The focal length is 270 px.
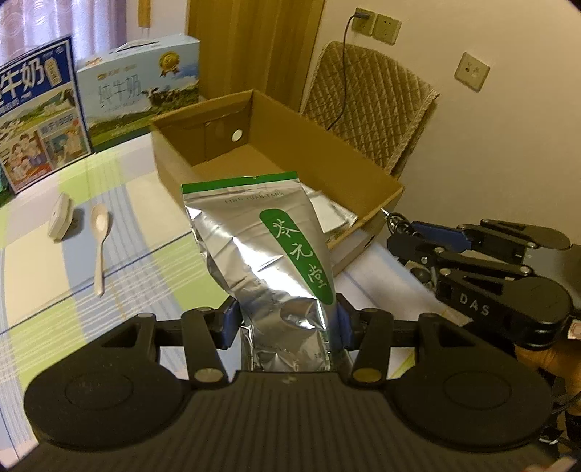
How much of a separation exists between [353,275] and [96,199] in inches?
18.30

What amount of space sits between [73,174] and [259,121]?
0.411 meters

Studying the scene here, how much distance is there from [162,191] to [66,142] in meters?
0.272

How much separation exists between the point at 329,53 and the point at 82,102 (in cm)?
74.4

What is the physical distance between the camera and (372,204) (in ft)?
1.306

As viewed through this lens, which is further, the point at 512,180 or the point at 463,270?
the point at 512,180

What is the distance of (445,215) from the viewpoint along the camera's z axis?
80.4cm

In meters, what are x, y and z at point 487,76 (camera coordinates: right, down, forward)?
(0.533, -0.416, 0.488)

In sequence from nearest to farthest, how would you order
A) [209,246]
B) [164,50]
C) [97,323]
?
[209,246] < [97,323] < [164,50]

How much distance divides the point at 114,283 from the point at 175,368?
153 mm

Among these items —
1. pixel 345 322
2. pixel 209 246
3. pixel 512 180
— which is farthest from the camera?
pixel 512 180

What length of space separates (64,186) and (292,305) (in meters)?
0.552

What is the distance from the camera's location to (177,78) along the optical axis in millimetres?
490

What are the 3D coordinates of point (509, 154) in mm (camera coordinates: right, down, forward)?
(618, -217, 549)

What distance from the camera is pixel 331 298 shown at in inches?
4.84

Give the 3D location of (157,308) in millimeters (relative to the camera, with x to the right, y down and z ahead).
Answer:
(-172, 100, 315)

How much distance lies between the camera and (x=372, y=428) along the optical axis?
0.139 ft

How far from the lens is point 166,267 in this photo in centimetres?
35.6

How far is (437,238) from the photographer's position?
7.66 inches

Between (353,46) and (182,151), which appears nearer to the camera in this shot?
(182,151)

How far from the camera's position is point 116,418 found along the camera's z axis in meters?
0.038

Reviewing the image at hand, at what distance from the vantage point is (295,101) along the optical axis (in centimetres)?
101.5
